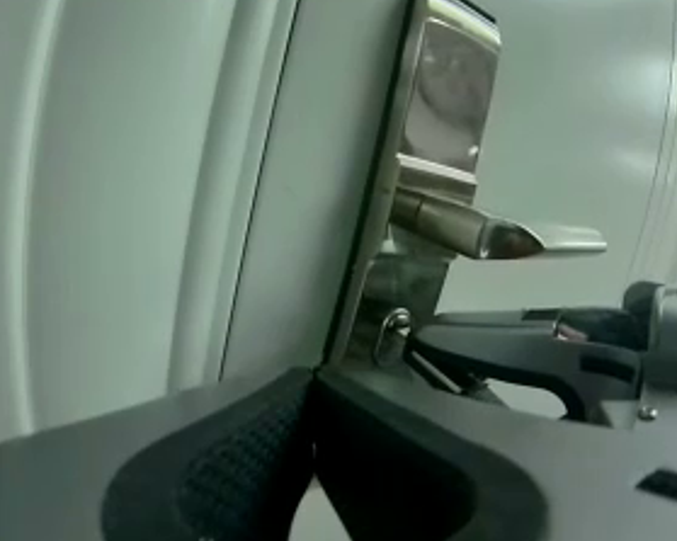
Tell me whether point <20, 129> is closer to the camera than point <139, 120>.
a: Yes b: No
a
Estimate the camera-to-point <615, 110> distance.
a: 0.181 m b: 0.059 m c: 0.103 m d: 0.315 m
d
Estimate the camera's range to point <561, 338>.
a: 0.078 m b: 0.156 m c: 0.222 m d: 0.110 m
b
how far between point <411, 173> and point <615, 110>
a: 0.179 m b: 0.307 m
b
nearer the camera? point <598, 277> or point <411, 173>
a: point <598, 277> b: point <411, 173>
b
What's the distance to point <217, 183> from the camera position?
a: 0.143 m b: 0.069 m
a
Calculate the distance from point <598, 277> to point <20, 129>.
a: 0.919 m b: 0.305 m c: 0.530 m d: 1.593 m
c
